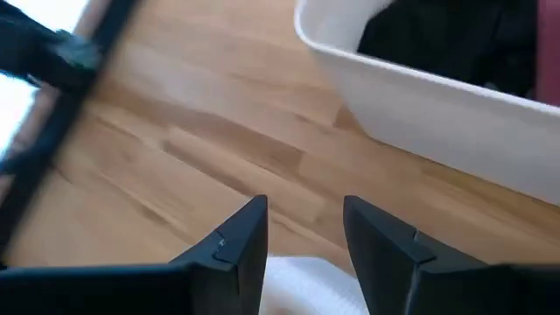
Compute the distance along the gripper's forward axis from the finger tips to the garment at pixel (465,39). (Unit: centimetres)
12.2 cm.

To grab the garment at pixel (465,39), do I steer left or right?
Right.

In the wrist image, what vertical offset does the garment at pixel (465,39) have from the end effector's pointing axis in centimetres?
6.4 cm up.

